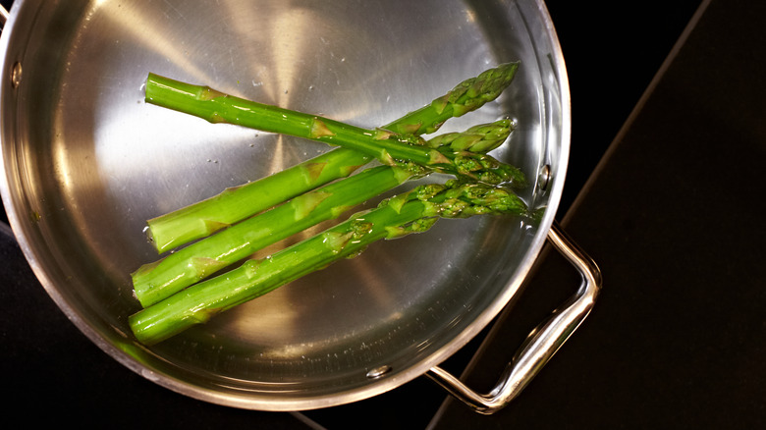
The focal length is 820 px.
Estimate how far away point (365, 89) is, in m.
0.377
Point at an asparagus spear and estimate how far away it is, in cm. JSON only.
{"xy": [320, 253], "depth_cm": 33.7}
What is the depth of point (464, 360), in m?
0.392
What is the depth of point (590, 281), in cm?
34.9
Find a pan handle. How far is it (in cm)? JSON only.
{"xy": [536, 339], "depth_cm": 34.7}
